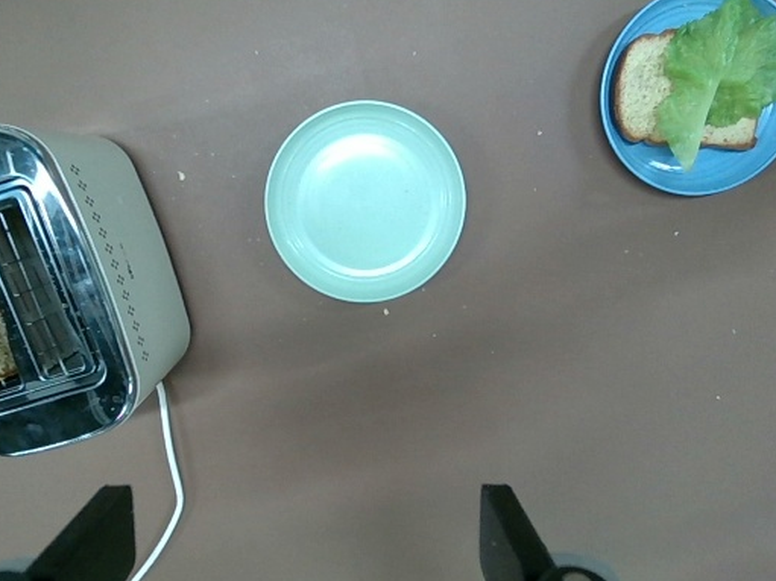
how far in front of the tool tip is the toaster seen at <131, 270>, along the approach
Roughly 13.2 in.
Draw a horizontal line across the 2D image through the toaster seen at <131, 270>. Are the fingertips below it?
Yes.
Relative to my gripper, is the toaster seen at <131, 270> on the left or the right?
Left.
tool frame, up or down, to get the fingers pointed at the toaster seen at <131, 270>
Up.
